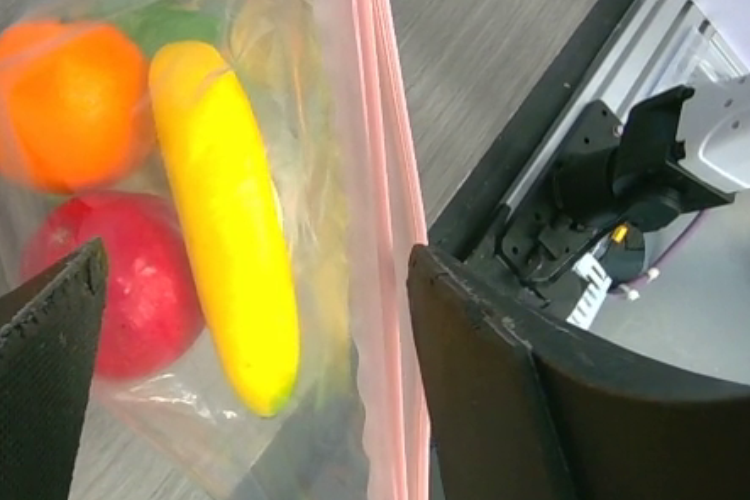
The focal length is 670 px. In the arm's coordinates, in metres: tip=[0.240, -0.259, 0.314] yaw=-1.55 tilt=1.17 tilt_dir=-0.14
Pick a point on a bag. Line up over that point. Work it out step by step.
Bag: at (193, 111)
Where the gripper would land: (164, 288)
Offset right in the picture ≈ 0.001 m
Offset up in the picture ≈ 0.057 m
Picture right, in the arm's axes = (cos(yaw), sin(yaw)) = (cos(-1.55), sin(-1.55)) = (0.021, -1.000)
Picture up, in the arm's axes = (-sin(yaw), cos(yaw)) = (1.000, 0.021)
Move = offset right · picture right + offset up · picture up = 0.001 · (0.021, -1.000) + 0.057 · (1.000, 0.021) = (0.057, 0.000) m
Target = tip + move = (0.240, -0.259) + (0.057, 0.000) = (0.297, -0.259) m
Length of the move = √(0.057² + 0.000²) = 0.057 m
Lined up before moving (within 0.02 m)? 0.057 ≥ 0.02, so no
